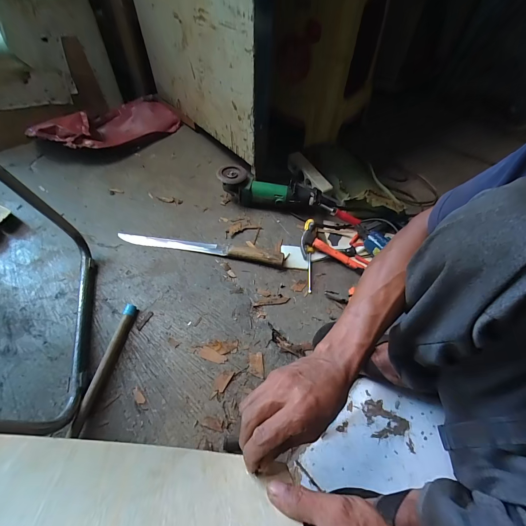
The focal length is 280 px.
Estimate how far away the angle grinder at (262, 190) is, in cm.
80.3
